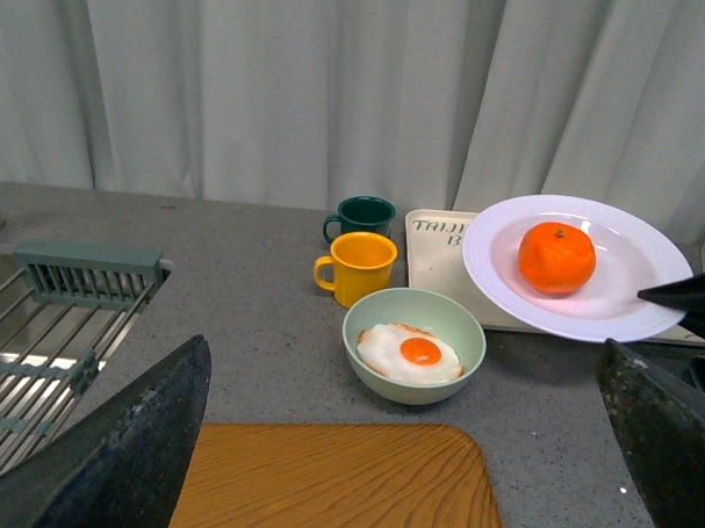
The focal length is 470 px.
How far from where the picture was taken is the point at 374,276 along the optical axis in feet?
1.691

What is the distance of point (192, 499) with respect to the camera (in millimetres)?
335

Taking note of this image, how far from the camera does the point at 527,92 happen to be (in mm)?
617

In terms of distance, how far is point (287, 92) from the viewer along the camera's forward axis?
0.656 m

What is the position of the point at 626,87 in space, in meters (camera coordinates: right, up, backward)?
(0.356, 0.229, -0.595)

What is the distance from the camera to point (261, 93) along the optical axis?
66.3 centimetres

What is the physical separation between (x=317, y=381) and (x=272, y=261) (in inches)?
8.83

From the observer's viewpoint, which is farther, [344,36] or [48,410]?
[344,36]

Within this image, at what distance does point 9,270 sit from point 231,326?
0.380 m

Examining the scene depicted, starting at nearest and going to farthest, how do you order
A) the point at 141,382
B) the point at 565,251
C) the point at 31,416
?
the point at 141,382
the point at 565,251
the point at 31,416

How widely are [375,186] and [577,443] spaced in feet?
1.509

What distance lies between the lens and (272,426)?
1.288 feet

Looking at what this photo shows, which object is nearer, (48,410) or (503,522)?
(503,522)

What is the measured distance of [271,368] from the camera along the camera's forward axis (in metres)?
0.464

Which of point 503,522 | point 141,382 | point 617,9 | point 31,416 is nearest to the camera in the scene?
point 141,382

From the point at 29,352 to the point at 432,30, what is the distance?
0.644m

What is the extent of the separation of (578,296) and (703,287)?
0.336 feet

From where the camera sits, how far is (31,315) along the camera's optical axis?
2.044 feet

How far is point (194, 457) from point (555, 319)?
1.050 ft

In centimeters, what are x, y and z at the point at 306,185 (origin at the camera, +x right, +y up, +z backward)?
(-7.3, 12.4, -73.4)

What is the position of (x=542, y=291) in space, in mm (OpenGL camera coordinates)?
(187, -27, -451)

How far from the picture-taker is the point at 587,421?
1.408ft

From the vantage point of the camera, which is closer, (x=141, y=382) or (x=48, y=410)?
(x=141, y=382)
